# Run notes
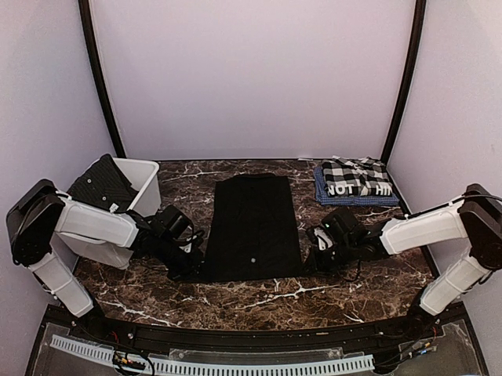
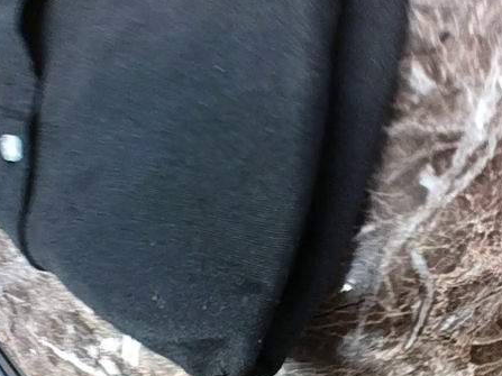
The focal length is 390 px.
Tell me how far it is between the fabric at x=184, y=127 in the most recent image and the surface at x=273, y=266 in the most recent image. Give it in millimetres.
~44 millimeters

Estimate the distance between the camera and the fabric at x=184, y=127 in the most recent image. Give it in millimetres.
~104 millimeters

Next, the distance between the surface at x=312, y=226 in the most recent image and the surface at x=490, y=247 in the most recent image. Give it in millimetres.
~43 millimeters

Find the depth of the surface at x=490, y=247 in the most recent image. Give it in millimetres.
~74 millimeters

